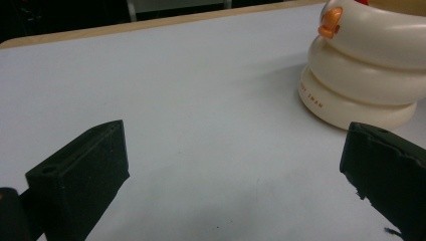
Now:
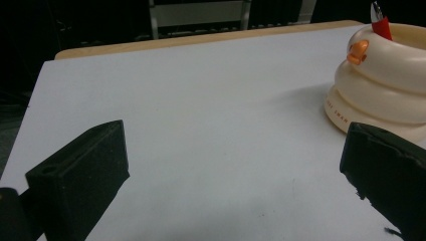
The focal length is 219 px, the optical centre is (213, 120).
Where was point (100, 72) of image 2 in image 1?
[46, 63]
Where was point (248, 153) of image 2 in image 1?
[208, 150]
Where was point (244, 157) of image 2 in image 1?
[203, 155]
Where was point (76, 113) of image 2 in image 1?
[6, 113]
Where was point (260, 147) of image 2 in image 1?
[223, 141]
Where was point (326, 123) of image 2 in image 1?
[300, 108]
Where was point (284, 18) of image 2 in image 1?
out of view
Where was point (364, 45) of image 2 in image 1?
[337, 13]
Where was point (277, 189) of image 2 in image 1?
[239, 192]
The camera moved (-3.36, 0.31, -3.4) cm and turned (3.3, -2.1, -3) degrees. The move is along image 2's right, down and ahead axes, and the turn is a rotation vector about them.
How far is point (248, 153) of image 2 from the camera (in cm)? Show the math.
In image 1: (208, 150)
Lens distortion: small
Corrected for the turn = (208, 150) rotated by (-3.3, 2.1, 3) degrees = (214, 163)
Disparity in x = 214 - 248 = -34 px
Pixels from centre = 214 - 213 = 1 px
Depth = (focal length * move right - pixels from centre * move ahead) / disparity = (219 * (-3.36) - 1 * (-3.4)) / (-34) = (-735.84 - (-3.4)) / (-34) = -732.44 / (-34) = 21.5 cm
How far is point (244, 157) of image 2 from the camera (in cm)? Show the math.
In image 1: (203, 155)
Lens distortion: small
Corrected for the turn = (203, 155) rotated by (-3.3, 2.1, 3) degrees = (209, 168)
Disparity in x = 209 - 244 = -35 px
Pixels from centre = 209 - 213 = -4 px
Depth = (focal length * move right - pixels from centre * move ahead) / disparity = (219 * (-3.36) - (-4) * (-3.4)) / (-35) = (-735.84 - 13.6) / (-35) = -749.44 / (-35) = 21.4 cm
